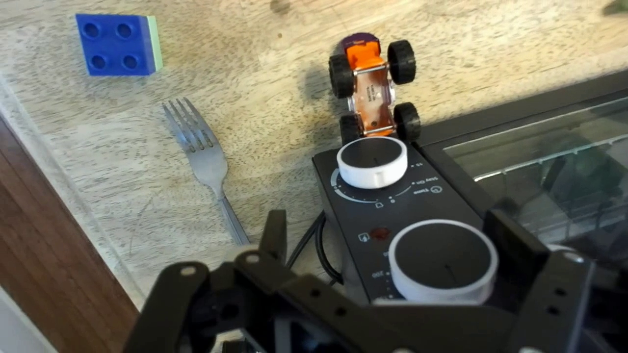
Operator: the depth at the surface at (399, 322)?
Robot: Approx. 8.9 cm.
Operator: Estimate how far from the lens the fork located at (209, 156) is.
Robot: Approx. 27.3 cm.
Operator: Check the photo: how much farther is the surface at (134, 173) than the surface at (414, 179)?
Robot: Approx. 5.3 cm.
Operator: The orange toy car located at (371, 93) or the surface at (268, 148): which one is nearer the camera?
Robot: The orange toy car located at (371, 93).
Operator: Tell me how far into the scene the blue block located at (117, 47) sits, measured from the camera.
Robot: Approx. 19.7 cm.
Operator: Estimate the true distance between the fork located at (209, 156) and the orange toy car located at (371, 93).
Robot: Approx. 12.9 cm.
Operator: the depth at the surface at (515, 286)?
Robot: Approx. 13.3 cm.
